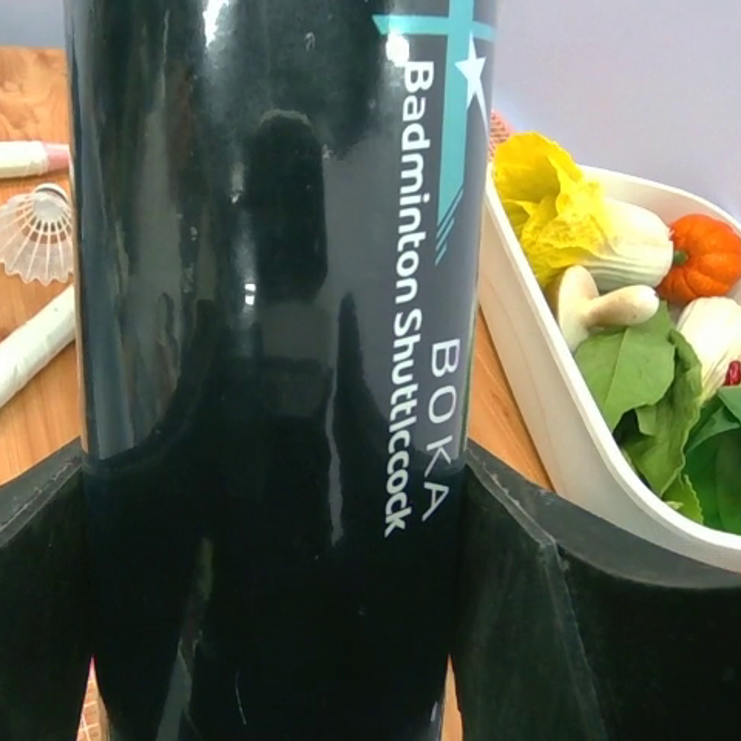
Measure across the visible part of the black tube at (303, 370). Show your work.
Actual size ≈ 5.7 cm
Edge pixels: (82, 370), (468, 370)
Apparent size = 468 - 82 = 386 px
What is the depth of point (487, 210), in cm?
52.1
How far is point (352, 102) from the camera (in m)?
0.078
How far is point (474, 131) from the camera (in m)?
0.090
